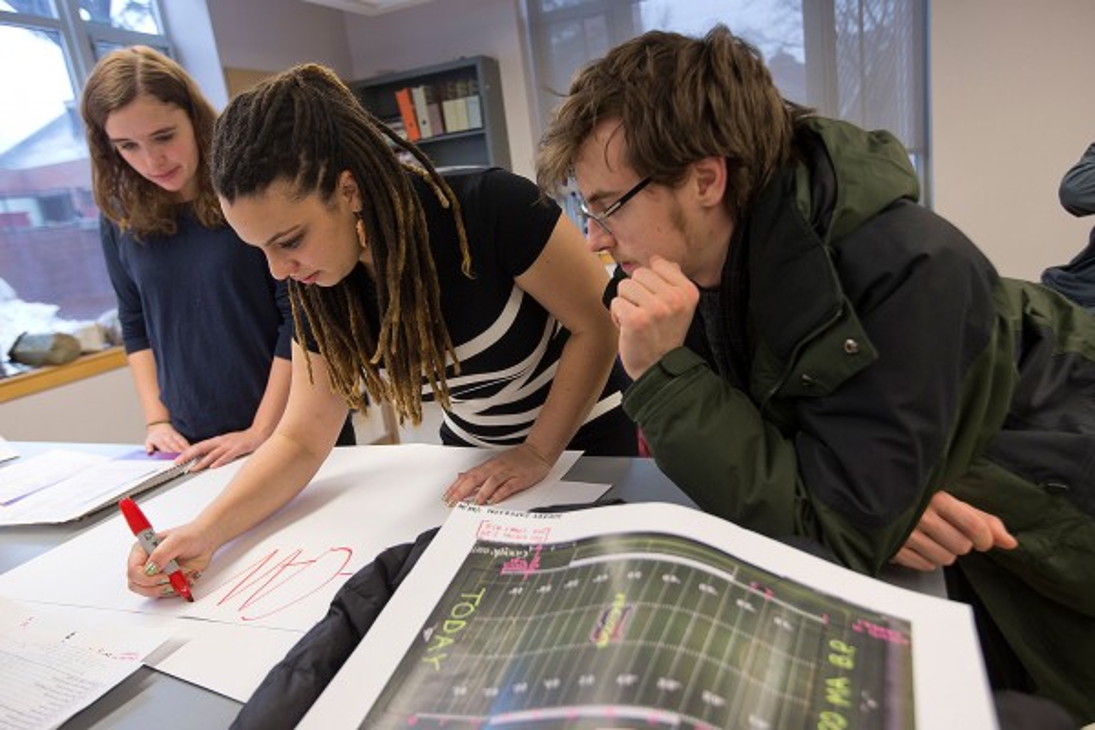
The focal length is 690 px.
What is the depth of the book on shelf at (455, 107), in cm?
446.1
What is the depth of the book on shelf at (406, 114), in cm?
452.3
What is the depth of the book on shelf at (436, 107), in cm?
450.8
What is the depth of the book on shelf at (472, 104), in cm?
442.2
